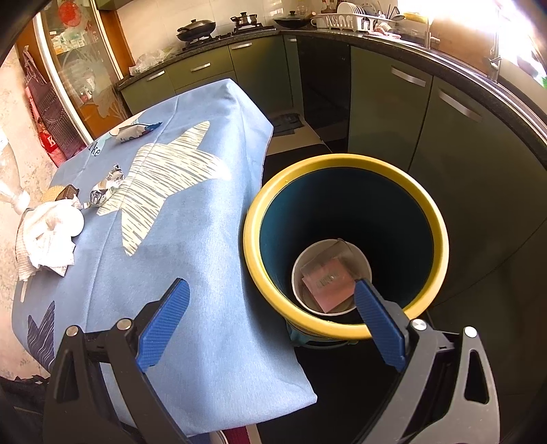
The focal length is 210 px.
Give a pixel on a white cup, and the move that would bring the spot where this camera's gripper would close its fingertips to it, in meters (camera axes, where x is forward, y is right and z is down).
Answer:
[301,270], offset (0.221, 0.050, 0.043)

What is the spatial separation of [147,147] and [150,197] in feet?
0.491

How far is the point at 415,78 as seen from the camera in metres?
0.342

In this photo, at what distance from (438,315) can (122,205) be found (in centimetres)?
91.0

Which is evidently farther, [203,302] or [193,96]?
[193,96]

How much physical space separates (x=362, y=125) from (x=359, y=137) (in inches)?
2.69

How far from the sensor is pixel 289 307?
0.169 metres

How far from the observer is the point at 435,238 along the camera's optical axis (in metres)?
0.181

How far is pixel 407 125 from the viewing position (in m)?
0.475

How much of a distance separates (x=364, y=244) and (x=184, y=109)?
426 millimetres

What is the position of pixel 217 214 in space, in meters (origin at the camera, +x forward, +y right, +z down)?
(0.189, -0.049, -0.008)

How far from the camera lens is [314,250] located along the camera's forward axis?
355mm

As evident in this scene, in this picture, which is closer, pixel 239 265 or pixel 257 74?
pixel 239 265

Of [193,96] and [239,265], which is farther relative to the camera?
[193,96]

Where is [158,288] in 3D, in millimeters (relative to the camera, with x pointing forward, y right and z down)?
(148, -92, 53)

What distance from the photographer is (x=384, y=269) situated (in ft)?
0.936

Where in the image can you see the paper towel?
(48, 236)

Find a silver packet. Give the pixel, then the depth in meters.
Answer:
(133, 132), 0.331 meters

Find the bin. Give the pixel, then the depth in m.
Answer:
(345,331), 0.147 m

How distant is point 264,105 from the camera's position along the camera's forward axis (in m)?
1.495

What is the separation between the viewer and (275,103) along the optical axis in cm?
150.7

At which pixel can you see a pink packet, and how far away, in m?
(328,283), 0.341 m
